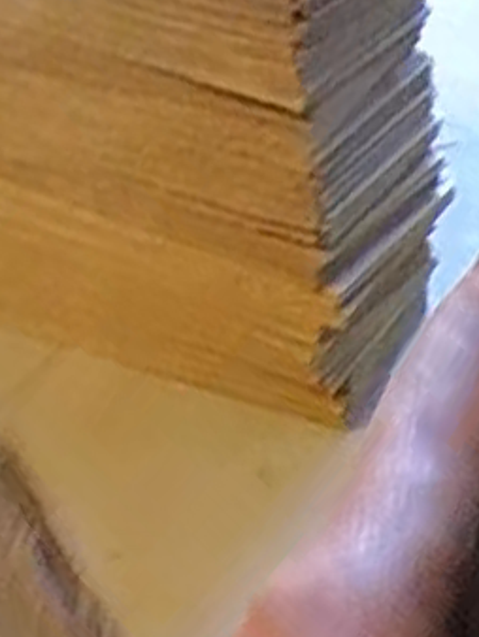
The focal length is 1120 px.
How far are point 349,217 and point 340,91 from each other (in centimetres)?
7.3

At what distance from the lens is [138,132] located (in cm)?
67.7

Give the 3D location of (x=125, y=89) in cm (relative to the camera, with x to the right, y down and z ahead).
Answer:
(-6.4, -13.0, 67.3)

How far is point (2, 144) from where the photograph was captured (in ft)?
2.254

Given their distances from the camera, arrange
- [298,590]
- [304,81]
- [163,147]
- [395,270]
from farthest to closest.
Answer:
[395,270], [163,147], [304,81], [298,590]

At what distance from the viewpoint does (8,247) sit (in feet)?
2.439

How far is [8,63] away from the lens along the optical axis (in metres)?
0.692

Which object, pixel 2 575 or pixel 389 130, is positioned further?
pixel 389 130

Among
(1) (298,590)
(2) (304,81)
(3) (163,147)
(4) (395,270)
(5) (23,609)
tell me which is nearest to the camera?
(1) (298,590)

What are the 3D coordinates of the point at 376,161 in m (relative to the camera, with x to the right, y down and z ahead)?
(0.083, -0.094, 0.686)

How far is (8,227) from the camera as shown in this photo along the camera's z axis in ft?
2.421

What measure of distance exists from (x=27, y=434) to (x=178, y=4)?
1.089 ft

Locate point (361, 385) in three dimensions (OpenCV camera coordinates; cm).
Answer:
(8.1, 4.4, 74.2)

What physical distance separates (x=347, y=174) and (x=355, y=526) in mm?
392

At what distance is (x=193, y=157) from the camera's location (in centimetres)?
66.6

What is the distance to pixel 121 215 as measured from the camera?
698 millimetres

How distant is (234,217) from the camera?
654 millimetres

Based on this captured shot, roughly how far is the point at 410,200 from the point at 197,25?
187mm

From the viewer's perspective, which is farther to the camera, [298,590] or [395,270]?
[395,270]

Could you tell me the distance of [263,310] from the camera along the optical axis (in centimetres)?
68.9

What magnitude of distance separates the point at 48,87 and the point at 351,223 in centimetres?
19.6

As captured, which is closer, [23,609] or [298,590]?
[298,590]

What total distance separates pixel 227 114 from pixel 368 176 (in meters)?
0.101
